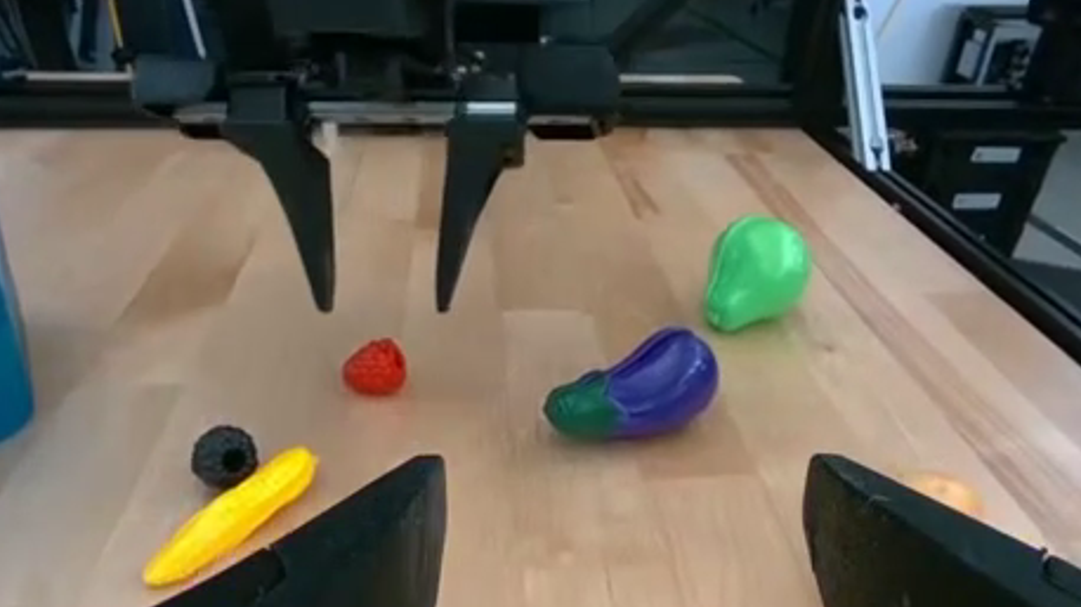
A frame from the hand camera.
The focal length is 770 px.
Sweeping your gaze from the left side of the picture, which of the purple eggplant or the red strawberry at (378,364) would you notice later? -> The purple eggplant.
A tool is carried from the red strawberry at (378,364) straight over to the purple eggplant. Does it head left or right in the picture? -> Right.
